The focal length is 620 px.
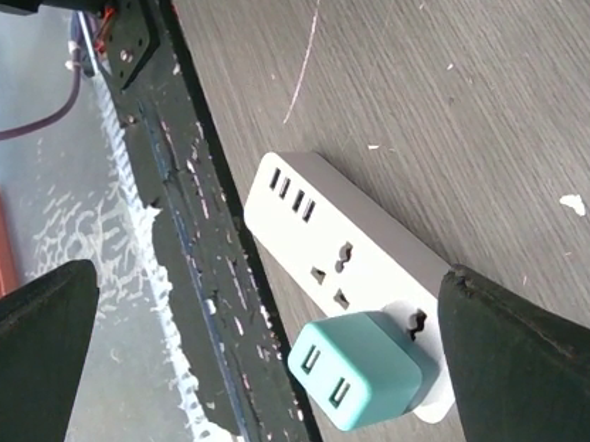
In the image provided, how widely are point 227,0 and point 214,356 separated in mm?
243

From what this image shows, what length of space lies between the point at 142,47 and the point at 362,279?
0.981ft

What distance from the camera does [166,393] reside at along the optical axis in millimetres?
484

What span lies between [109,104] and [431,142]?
35.2 centimetres

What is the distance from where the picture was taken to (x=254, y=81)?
1.273ft

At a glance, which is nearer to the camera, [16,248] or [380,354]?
[380,354]

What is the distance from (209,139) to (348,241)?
0.594 ft

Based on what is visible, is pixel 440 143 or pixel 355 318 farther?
pixel 440 143

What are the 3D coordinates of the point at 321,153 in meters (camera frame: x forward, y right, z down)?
(0.344, 0.014, -0.038)

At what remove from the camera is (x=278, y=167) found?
0.33 meters

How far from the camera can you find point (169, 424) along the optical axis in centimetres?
48.4

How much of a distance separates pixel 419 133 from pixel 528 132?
0.181 ft

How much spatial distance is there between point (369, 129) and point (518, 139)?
83mm

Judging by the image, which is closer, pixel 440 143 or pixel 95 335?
pixel 440 143

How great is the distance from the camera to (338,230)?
294 millimetres

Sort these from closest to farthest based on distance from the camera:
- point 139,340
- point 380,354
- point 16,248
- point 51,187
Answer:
point 380,354 → point 139,340 → point 51,187 → point 16,248

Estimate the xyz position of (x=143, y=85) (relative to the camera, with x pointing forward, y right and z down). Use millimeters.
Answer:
(495, -124, -111)

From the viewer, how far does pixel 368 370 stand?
0.23 metres

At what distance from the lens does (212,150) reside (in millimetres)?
431

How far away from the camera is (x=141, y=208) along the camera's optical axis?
0.50 m

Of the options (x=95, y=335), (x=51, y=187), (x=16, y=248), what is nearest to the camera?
(x=95, y=335)

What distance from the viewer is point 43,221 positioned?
2.248ft

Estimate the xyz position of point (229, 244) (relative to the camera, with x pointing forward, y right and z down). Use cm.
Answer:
(41.6, -4.5, 1.6)
